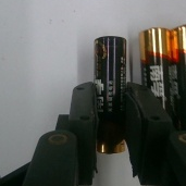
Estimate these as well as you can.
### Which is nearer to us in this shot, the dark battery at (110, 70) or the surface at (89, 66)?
The dark battery at (110, 70), by the look of it.

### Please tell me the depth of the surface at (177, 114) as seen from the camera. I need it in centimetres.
I'd estimate 10.8 centimetres.

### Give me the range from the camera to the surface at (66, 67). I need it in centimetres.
Maybe 12.0 centimetres.

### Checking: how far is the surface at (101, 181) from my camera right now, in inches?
It's about 4.7 inches away.

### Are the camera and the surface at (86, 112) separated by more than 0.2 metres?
No

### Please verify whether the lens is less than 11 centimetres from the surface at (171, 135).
Yes

